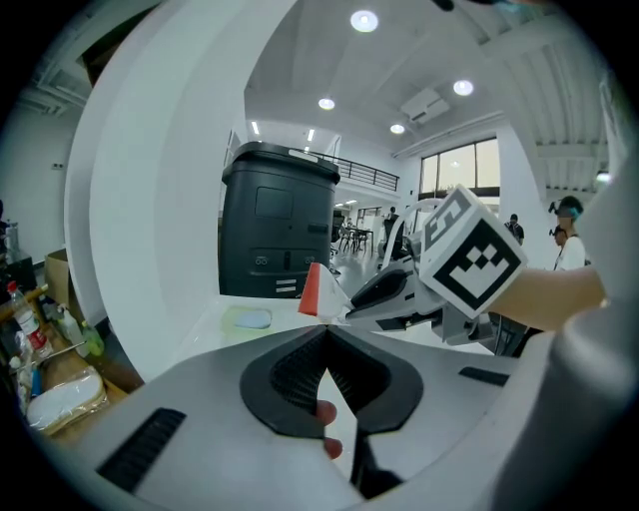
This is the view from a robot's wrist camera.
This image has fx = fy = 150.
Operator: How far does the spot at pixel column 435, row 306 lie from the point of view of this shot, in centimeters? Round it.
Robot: approximately 10 cm
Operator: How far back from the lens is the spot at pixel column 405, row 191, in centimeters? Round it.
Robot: approximately 546 cm
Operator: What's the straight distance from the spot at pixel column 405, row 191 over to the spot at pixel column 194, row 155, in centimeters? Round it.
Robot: approximately 684 cm
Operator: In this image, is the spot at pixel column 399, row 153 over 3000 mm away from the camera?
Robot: yes
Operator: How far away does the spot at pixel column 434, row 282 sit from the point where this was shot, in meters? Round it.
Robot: approximately 0.09 m
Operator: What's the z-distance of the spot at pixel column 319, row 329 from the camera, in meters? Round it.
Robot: approximately 0.10 m
